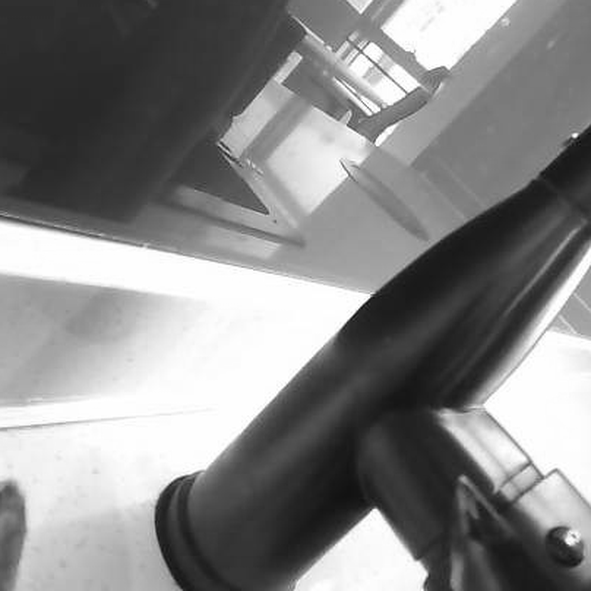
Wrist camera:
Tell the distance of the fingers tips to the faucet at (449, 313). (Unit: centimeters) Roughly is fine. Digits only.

9

